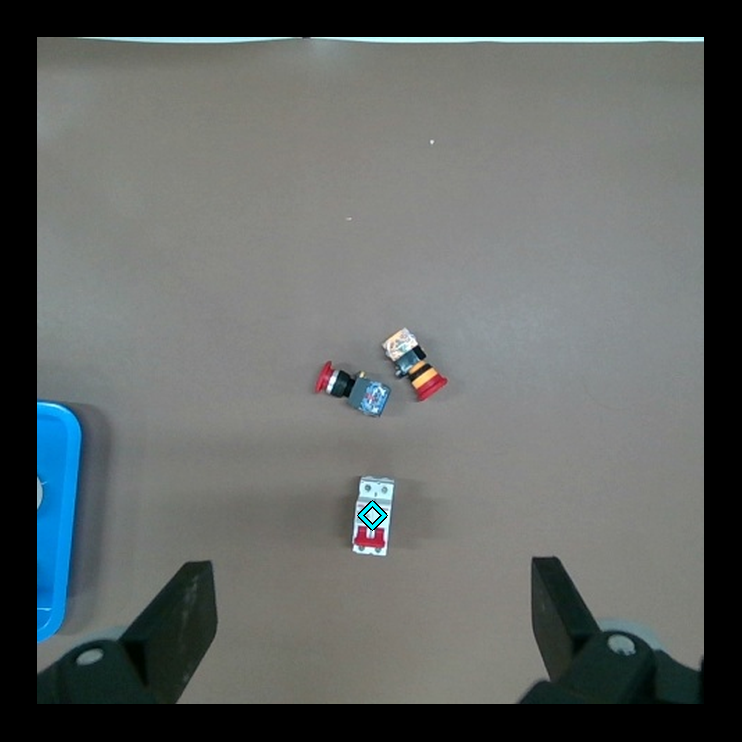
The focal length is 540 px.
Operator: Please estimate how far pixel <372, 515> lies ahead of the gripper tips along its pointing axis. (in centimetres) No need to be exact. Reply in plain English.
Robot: Roughly 37 centimeters.
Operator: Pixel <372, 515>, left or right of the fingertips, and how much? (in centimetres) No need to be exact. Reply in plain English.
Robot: From here, 2 centimeters to the left.
